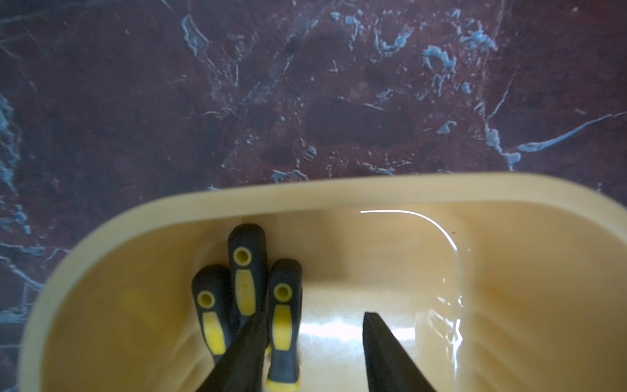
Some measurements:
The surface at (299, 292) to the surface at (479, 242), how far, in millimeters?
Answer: approx 83 mm
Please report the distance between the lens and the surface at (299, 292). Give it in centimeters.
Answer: Roughly 10.4 cm.
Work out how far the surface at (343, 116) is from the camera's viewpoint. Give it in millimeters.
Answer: Looks like 110 mm.
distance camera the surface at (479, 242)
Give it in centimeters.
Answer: 9.9 cm from the camera.
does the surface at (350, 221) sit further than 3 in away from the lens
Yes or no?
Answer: yes
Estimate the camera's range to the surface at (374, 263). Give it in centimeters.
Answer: About 11.3 cm from the camera.
